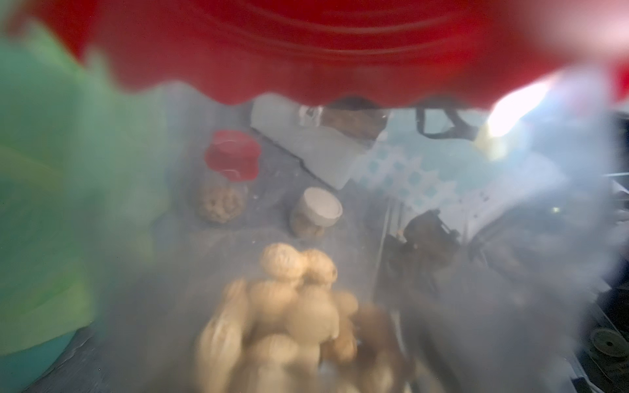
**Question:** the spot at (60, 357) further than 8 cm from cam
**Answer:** Yes.

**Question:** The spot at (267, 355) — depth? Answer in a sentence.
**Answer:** In camera coordinates, the spot at (267, 355) has a depth of 6.5 cm.

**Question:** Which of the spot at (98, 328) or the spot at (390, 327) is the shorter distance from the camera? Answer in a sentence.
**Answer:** Weighing the spot at (98, 328) against the spot at (390, 327) for camera distance, the nearer is the spot at (390, 327).

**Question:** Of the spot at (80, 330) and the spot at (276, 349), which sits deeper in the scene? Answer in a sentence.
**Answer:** Looking at the spot at (80, 330) and the spot at (276, 349), the one further back is the spot at (80, 330).

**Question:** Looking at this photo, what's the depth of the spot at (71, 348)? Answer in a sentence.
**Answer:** Looking through the camera, the spot at (71, 348) is about 19.0 cm away.

